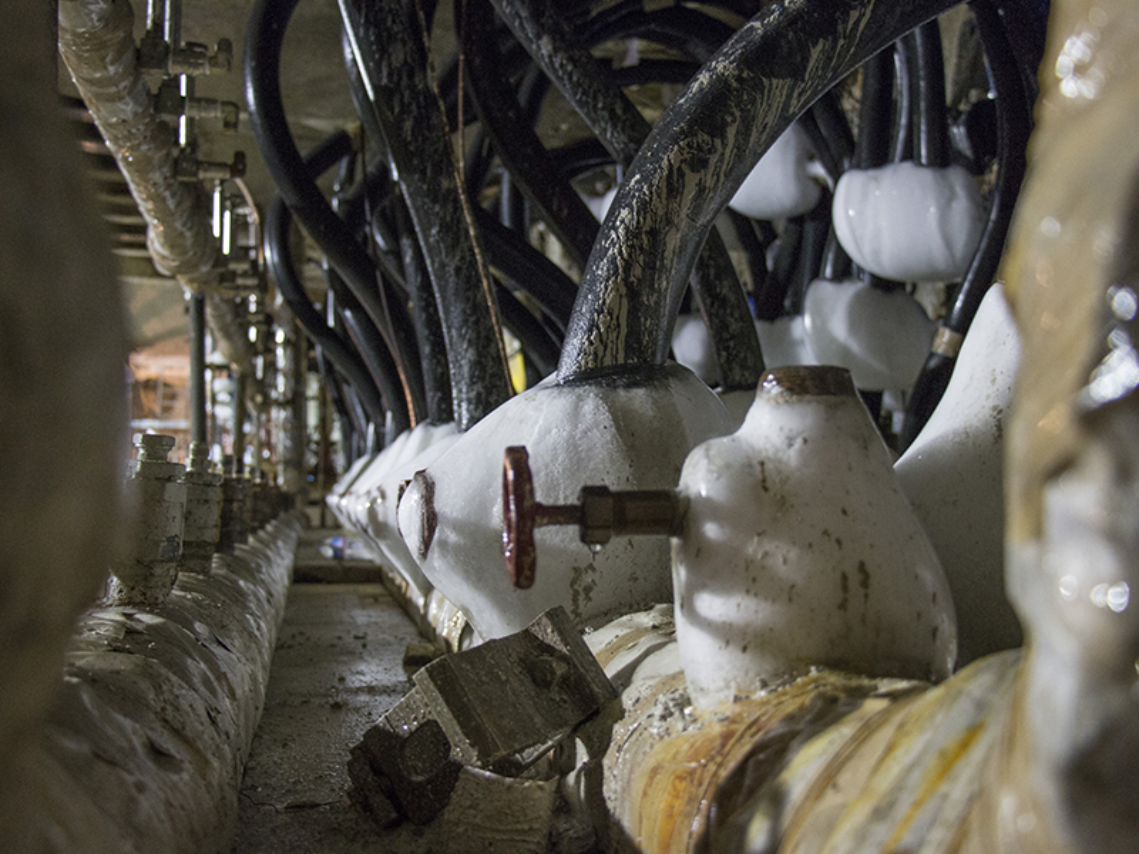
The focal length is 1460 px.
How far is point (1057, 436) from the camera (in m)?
0.606
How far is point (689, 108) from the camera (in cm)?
92.7
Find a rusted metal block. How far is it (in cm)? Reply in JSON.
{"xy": [477, 719], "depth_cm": 82.7}
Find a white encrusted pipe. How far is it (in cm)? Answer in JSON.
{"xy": [803, 548], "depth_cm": 74.5}
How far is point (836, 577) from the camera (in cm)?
74.3
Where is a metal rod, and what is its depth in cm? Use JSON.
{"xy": [197, 369], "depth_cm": 219.2}
